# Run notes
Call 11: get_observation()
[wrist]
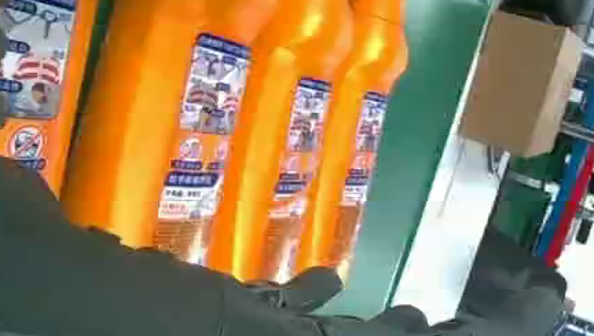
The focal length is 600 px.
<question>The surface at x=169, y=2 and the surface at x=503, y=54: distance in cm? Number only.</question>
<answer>69.5</answer>
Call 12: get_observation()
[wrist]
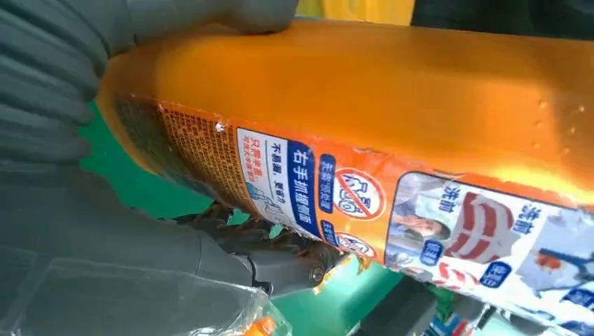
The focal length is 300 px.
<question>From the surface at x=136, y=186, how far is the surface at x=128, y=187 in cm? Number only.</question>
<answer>0.5</answer>
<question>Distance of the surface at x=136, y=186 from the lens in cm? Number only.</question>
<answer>22.3</answer>
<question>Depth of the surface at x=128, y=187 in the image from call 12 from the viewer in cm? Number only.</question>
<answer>22.1</answer>
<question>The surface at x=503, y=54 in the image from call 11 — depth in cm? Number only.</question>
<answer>87.9</answer>
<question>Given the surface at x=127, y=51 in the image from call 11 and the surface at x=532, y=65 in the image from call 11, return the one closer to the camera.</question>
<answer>surface at x=127, y=51 in the image from call 11</answer>
